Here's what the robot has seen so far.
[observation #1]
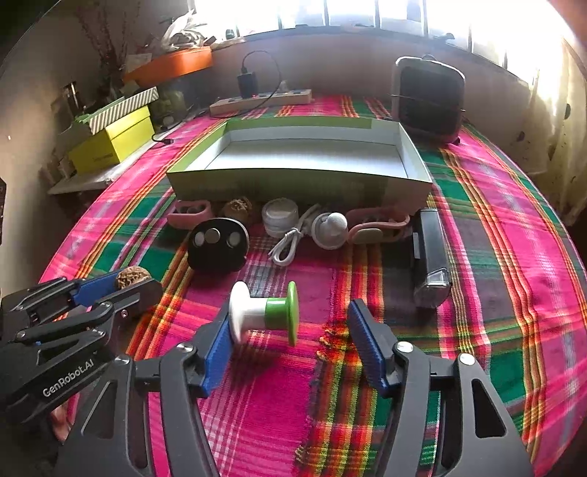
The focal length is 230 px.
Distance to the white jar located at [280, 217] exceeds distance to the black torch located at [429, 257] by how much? 0.044 meters
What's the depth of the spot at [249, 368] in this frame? 0.107 meters
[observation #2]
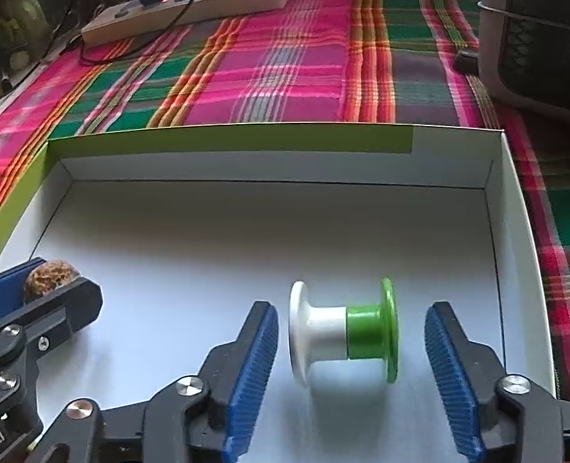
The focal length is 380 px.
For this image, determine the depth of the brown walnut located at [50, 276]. 0.143 meters
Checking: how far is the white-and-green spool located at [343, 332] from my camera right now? 0.108 meters
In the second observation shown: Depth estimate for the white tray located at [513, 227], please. 0.117 meters
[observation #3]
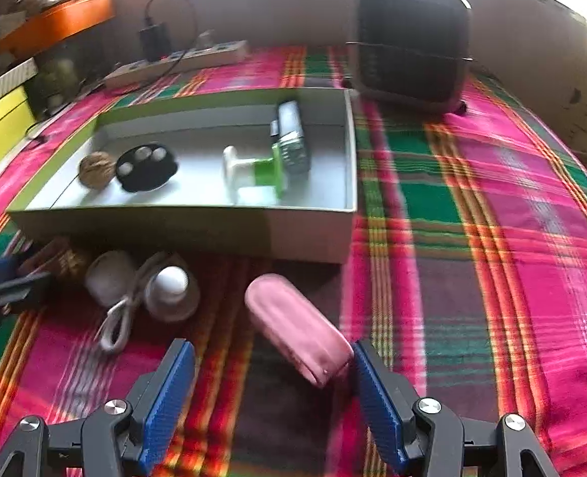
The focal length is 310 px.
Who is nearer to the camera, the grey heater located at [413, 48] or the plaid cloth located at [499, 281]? the plaid cloth
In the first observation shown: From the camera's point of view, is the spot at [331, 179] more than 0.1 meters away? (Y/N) Y
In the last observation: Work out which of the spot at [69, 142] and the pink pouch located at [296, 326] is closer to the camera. the pink pouch located at [296, 326]
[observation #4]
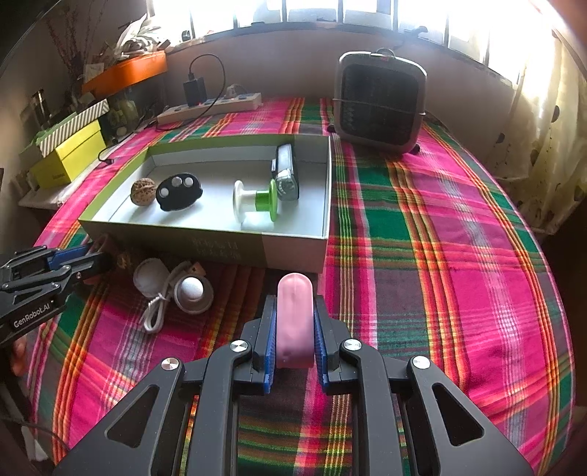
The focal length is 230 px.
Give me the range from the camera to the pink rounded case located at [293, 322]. 0.101 meters
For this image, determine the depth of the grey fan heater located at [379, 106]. 0.218 meters
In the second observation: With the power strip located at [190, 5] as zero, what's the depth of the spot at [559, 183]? -0.186 meters
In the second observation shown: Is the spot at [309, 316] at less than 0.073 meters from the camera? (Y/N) N
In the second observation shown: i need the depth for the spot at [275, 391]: 0.125 meters
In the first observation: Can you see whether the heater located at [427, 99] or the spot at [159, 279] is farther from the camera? the heater located at [427, 99]
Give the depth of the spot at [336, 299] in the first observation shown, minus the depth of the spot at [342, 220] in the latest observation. -0.054 meters
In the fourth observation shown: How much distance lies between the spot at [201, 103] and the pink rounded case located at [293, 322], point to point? 0.529 meters
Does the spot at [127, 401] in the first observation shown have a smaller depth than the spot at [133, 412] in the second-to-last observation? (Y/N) Y
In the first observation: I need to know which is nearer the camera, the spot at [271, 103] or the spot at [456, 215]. the spot at [456, 215]
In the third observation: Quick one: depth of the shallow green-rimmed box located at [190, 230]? 0.147 meters
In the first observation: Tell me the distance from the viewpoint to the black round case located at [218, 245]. 0.146 meters
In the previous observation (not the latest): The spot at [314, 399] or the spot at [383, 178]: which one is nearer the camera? the spot at [314, 399]
